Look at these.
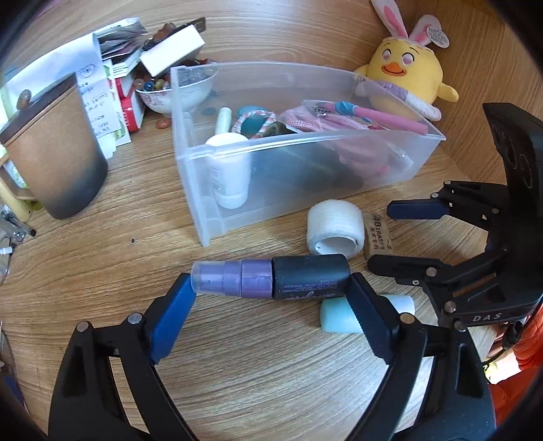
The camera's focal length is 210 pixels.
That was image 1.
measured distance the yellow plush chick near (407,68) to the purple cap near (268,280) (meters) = 0.376
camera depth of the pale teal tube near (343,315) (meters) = 0.108
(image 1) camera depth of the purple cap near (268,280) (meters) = 0.106
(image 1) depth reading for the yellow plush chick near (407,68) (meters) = 0.218
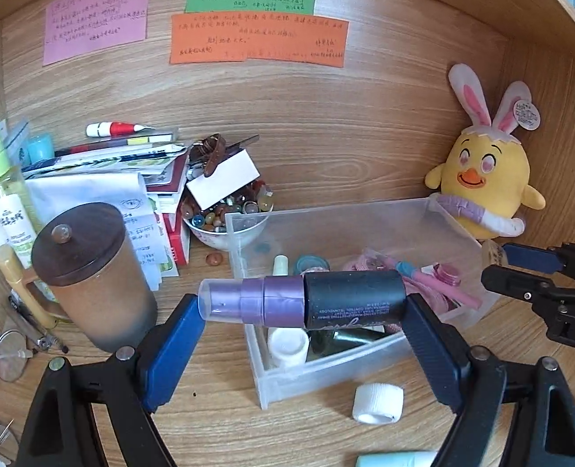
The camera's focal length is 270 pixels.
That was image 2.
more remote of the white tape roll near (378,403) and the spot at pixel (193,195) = spot at pixel (193,195)
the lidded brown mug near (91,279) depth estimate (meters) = 0.150
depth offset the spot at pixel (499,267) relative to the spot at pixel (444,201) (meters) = -0.207
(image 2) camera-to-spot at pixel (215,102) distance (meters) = 0.288
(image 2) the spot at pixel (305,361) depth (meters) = 0.181
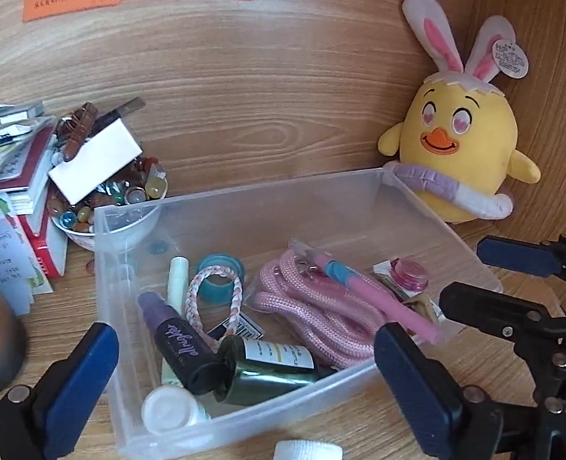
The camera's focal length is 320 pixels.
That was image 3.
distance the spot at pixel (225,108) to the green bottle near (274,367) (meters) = 0.250
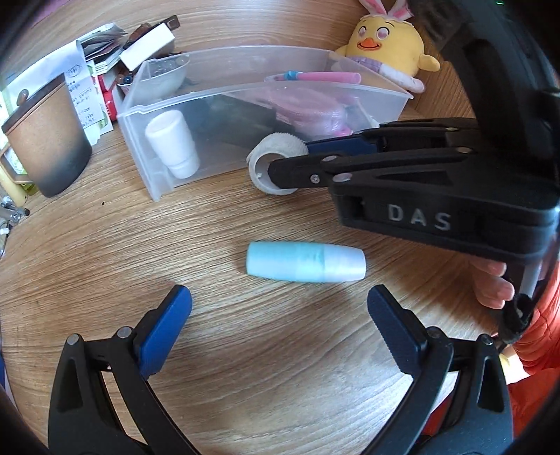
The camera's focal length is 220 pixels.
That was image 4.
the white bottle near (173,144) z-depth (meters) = 0.118
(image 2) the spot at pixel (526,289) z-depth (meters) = 0.117
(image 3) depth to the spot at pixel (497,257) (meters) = 0.173
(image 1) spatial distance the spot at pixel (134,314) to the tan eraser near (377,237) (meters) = 0.162
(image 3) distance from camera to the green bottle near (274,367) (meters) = 0.162
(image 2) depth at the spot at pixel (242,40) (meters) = 0.247
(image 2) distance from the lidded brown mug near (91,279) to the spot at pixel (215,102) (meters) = 0.235
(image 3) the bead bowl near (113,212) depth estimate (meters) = 0.203
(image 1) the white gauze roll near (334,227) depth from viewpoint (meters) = 0.118
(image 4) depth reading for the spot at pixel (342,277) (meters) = 0.122
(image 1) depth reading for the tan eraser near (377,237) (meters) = 0.146
